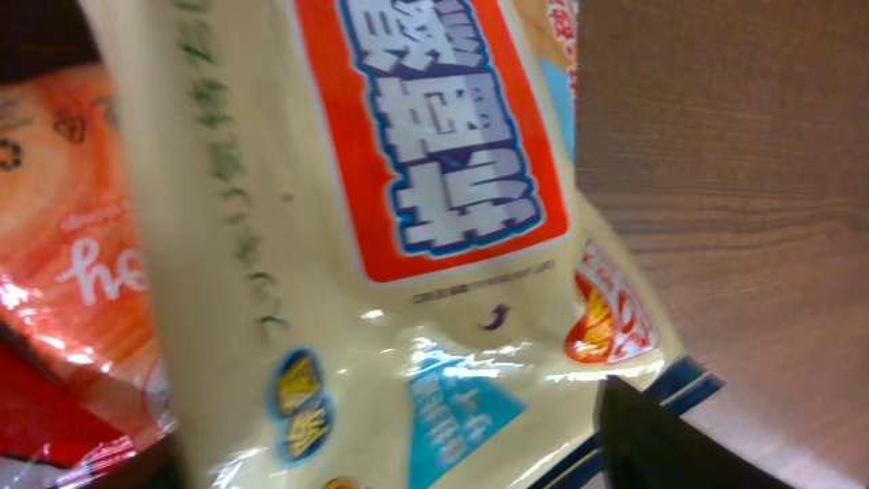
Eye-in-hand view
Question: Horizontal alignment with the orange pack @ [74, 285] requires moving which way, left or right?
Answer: left

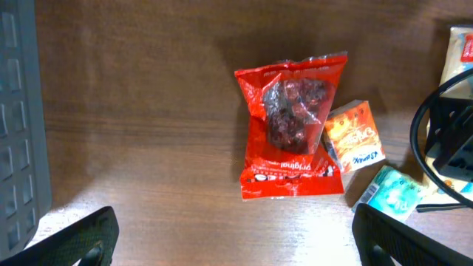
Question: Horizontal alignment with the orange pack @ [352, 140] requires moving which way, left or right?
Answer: right

